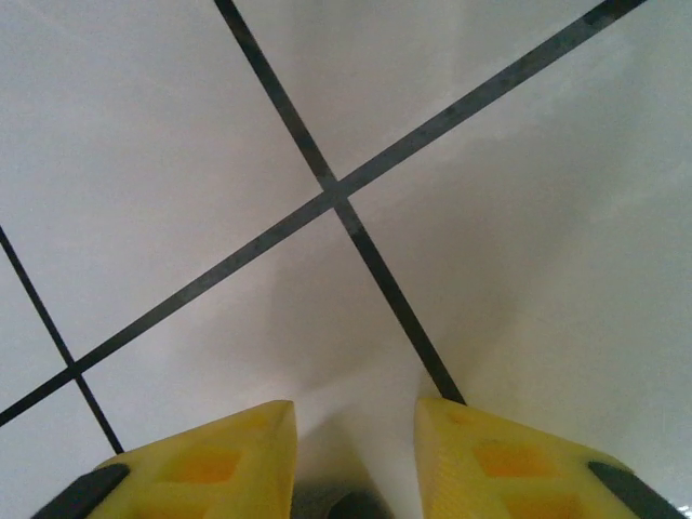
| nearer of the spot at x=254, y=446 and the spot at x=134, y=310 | the spot at x=254, y=446 |
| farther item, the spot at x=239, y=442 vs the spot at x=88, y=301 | the spot at x=88, y=301 |
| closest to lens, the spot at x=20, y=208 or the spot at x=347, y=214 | the spot at x=347, y=214 |
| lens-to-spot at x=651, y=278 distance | 7.7 cm |
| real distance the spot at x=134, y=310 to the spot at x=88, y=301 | 1.7 cm |
